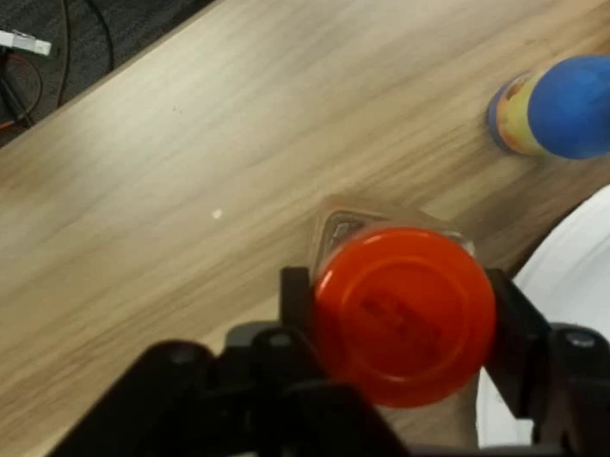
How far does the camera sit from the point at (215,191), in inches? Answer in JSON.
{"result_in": 10.6}
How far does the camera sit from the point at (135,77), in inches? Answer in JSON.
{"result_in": 10.4}
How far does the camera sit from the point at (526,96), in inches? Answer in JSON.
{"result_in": 8.5}
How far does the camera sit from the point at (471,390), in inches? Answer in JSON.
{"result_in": 10.9}
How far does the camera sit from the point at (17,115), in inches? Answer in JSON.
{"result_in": 52.2}
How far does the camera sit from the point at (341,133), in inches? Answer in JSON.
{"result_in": 10.4}
